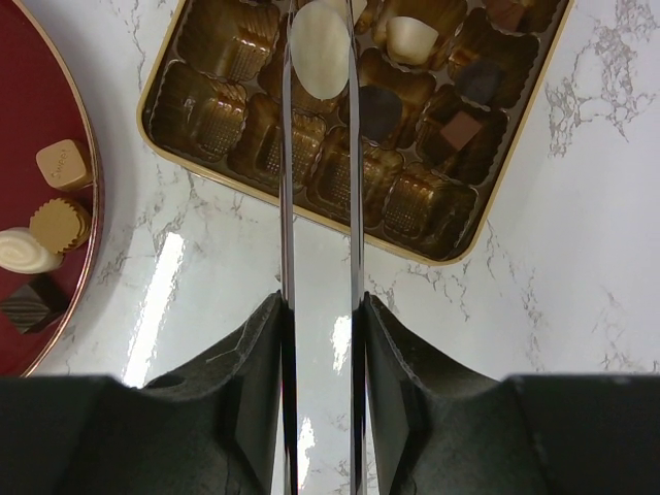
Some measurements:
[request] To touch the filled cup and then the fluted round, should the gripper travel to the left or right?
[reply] Left.
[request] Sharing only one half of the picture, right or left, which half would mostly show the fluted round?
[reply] Left.
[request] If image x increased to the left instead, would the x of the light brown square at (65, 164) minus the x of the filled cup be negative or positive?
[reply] Positive.
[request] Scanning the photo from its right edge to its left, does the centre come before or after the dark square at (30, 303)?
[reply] Before.
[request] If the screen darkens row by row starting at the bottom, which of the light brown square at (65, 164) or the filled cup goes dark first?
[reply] The light brown square.
